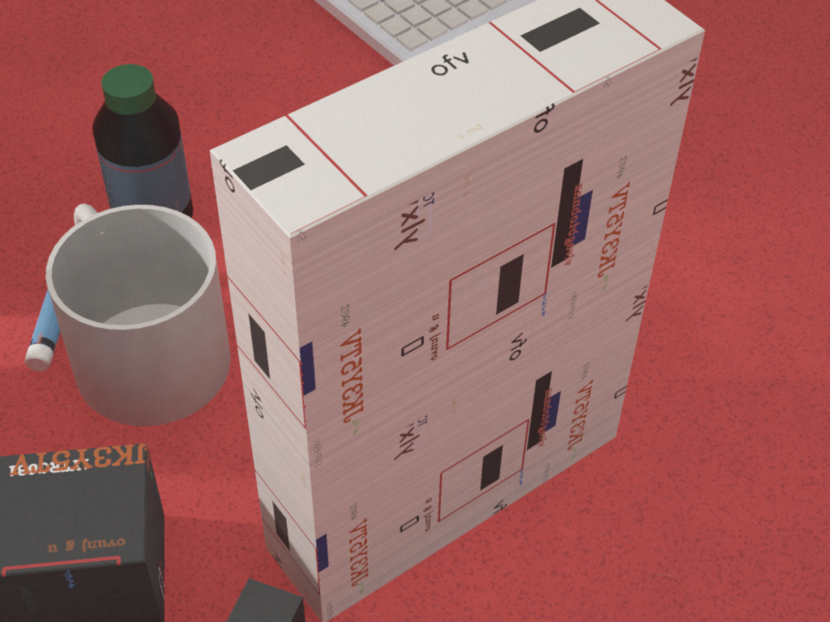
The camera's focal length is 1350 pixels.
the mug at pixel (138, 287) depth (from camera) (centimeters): 80.2
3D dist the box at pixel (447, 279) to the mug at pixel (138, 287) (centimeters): 31.2
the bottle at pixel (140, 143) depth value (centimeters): 79.5
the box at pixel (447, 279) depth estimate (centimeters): 54.6
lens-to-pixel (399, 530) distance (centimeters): 66.8
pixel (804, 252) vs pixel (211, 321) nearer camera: pixel (211, 321)
